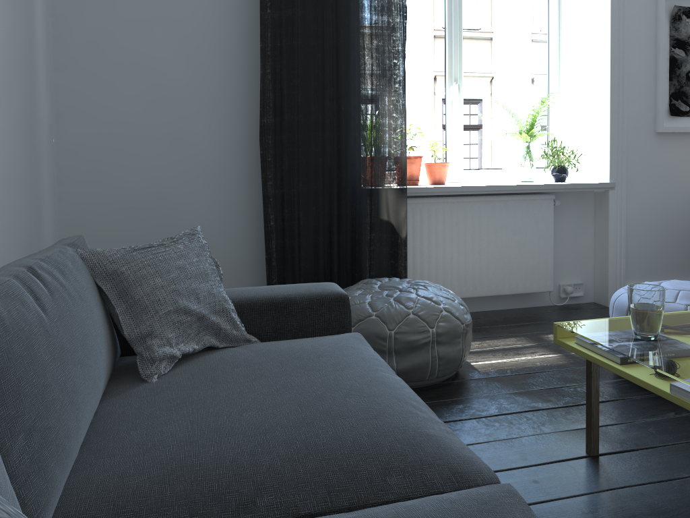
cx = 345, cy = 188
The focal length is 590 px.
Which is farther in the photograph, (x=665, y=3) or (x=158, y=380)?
(x=665, y=3)

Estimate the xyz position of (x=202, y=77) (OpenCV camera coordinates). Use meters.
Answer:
(-0.73, -0.57, 3.04)

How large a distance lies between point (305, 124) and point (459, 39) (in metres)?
1.43

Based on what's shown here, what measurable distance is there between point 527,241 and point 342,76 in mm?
1500

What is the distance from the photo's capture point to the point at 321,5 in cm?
303

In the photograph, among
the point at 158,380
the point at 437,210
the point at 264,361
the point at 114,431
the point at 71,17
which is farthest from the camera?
the point at 437,210

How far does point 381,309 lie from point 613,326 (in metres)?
6.06

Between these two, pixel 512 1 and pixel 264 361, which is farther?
pixel 512 1

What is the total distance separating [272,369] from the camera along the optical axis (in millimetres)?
1498

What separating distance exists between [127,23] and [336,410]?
7.83ft

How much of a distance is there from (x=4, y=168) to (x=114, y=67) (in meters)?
0.96

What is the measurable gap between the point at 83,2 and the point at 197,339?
2.01m

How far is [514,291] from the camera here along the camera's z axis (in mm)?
3547

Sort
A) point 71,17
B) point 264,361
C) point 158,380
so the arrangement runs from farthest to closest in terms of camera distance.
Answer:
point 71,17 → point 264,361 → point 158,380

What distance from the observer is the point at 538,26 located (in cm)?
404

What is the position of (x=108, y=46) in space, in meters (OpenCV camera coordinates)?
(-1.17, -0.70, 2.93)

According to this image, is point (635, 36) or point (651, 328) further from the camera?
point (635, 36)

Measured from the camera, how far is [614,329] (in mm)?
7437

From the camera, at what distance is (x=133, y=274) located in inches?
61.7

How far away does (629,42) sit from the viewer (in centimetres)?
365

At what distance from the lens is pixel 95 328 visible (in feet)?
4.45

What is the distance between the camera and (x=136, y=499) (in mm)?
964

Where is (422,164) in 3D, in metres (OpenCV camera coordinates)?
(0.51, -0.15, 3.87)
